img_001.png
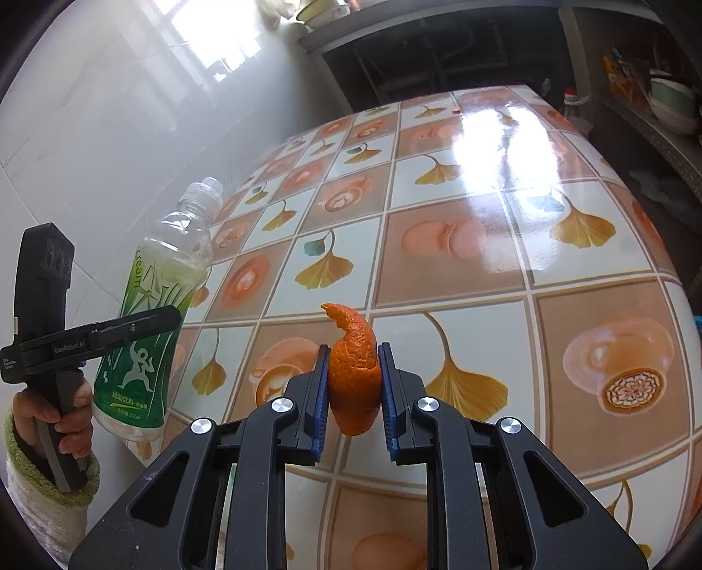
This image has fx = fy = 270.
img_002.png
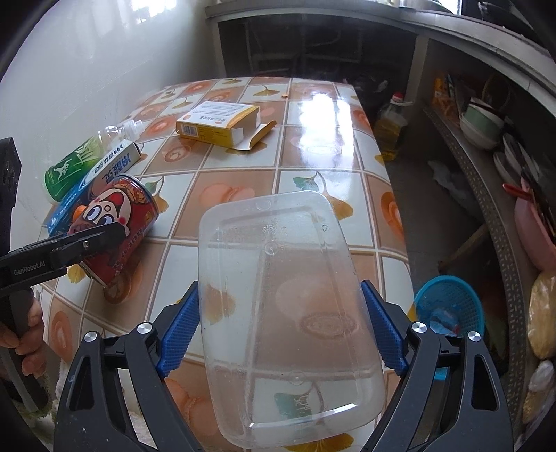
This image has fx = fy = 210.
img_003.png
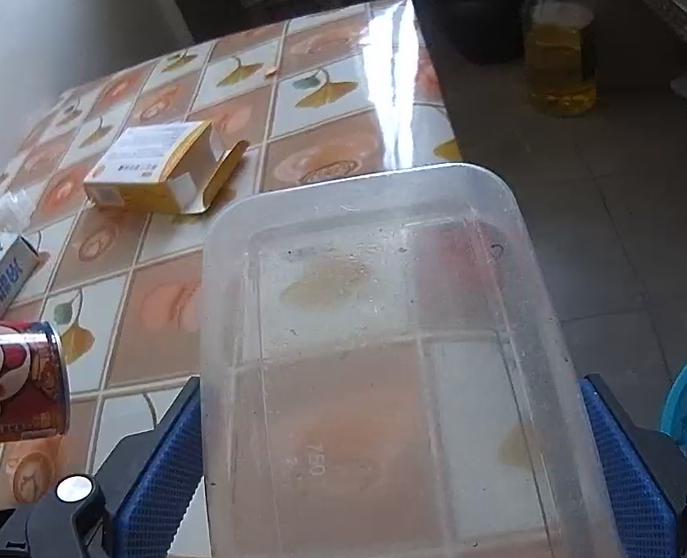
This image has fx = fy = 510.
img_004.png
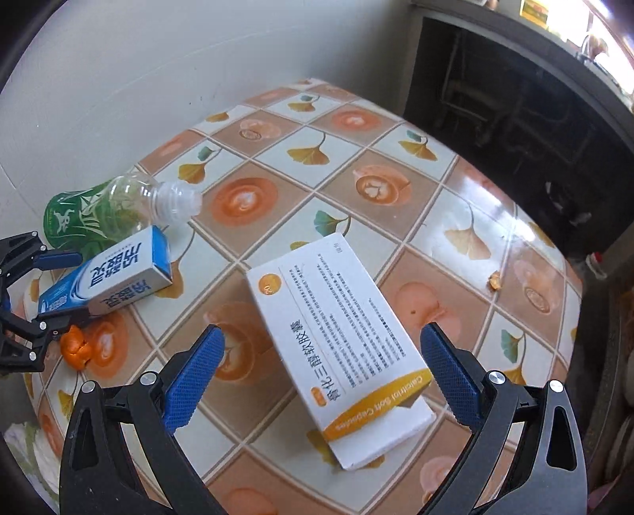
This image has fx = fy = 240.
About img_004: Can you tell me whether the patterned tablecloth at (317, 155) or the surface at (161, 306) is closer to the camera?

Should be the surface at (161, 306).

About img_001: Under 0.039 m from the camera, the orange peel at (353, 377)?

nope

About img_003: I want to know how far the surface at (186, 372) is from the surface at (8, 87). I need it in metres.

Best guess: 0.691 m.

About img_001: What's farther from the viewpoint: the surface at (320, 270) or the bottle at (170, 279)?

The surface at (320, 270), by depth.

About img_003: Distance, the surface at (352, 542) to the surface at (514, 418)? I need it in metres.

Just about 0.052 m.

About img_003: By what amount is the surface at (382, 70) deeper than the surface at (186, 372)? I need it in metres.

The surface at (382, 70) is farther by 0.132 m.

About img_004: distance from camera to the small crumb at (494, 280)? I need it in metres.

It's 0.179 m away.

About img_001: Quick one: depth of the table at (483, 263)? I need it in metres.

Its depth is about 0.155 m.

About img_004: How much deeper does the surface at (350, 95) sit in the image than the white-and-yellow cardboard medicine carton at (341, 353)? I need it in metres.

I'd say 0.232 m.

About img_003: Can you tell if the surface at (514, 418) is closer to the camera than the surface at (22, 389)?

yep

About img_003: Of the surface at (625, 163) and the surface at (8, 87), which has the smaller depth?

It's the surface at (8, 87).

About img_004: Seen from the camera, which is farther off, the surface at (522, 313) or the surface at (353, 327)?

The surface at (522, 313) lies farther out.

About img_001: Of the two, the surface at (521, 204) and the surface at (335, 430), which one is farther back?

The surface at (521, 204) is the farther one.

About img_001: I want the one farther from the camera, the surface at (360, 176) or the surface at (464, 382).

The surface at (360, 176).

